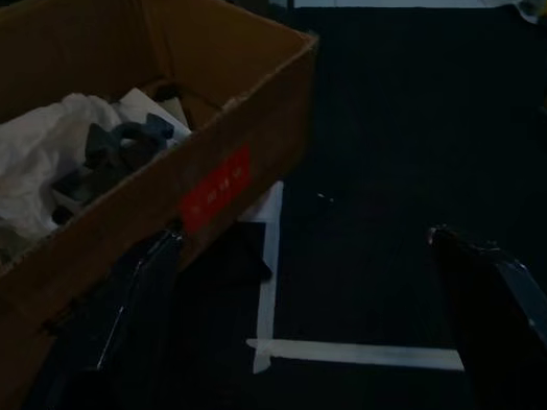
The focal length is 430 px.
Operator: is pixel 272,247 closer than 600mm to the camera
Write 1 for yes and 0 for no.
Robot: 0
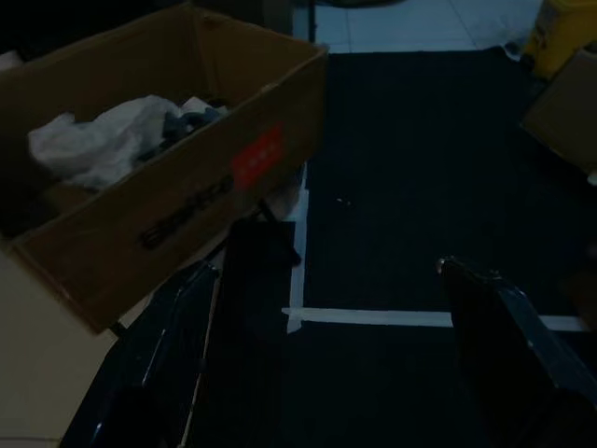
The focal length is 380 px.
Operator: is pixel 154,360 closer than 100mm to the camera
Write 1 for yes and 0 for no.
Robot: 1
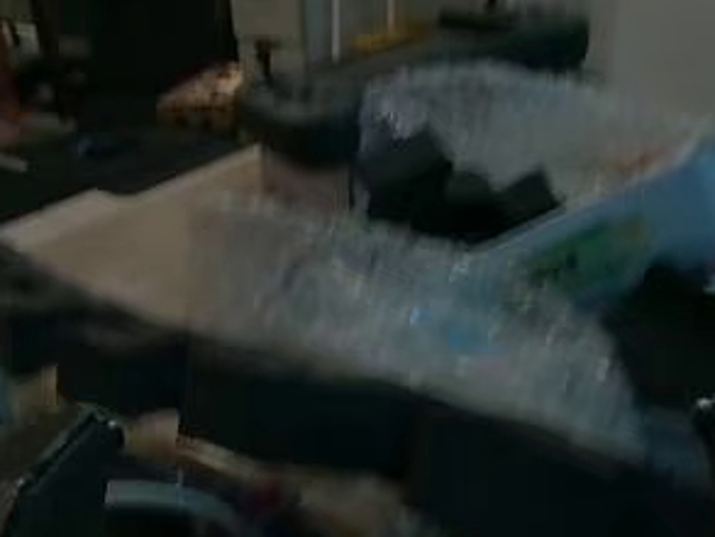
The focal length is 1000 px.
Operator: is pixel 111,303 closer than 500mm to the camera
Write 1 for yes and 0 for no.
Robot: 1
